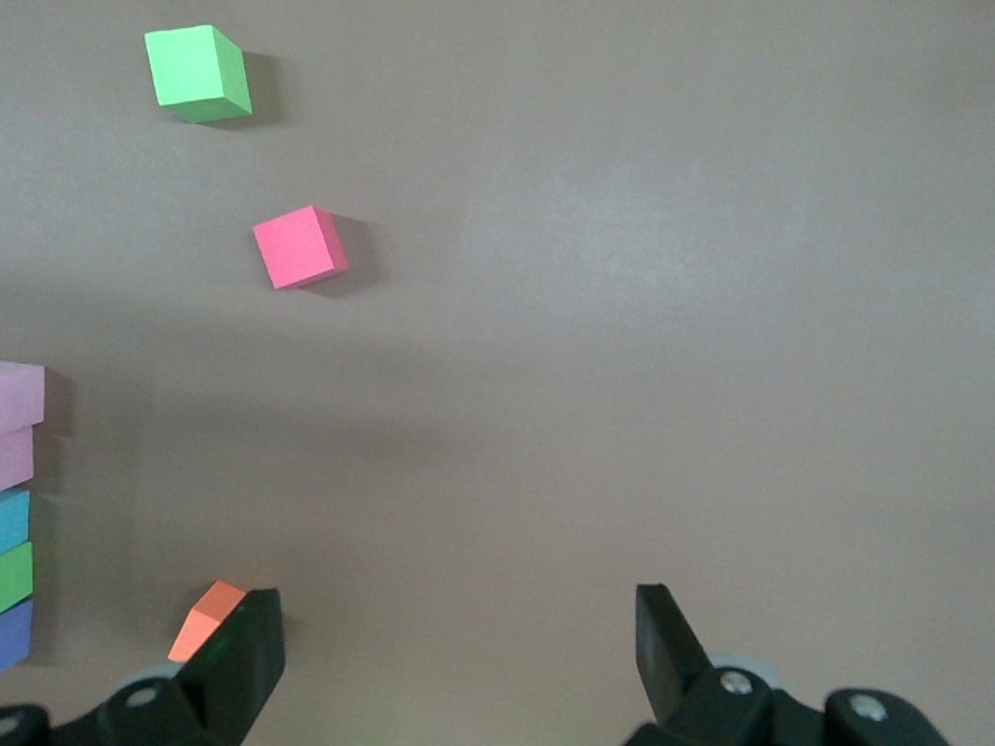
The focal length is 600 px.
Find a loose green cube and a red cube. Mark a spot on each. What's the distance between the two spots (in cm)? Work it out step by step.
Loose green cube: pixel (199, 73), depth ~ 52.9 cm
Red cube: pixel (299, 246), depth ~ 55.0 cm
Offset in the image plane ~ 17.1 cm
Depth offset = 55.0 - 52.9 = 2.1 cm
Total distance = sqrt(offset in the image plane**2 + depth offset**2) = sqrt(17.1**2 + 2.1**2) = 17.2 cm
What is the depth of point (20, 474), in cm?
63.1
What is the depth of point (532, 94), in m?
0.586
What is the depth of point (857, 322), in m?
0.614
